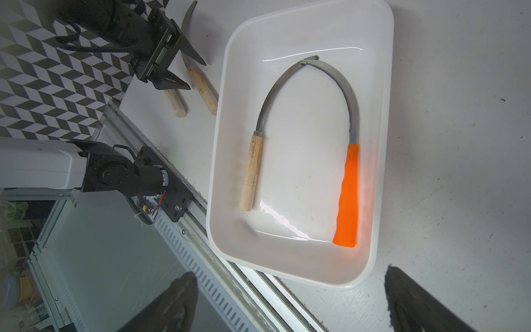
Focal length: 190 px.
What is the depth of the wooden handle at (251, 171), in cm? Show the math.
Actual size ≈ 12.2 cm
Opposite edges: (245, 210), (257, 136)
Size in pixels = √((257 − 245)² + (210 − 136)²) = 75 px
Distance = focal length × actual size / size in pixels = 190 × 12.2 / 75 = 30.9 cm
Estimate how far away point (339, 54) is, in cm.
30.0
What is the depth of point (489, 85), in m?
0.236
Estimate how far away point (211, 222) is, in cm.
27.9
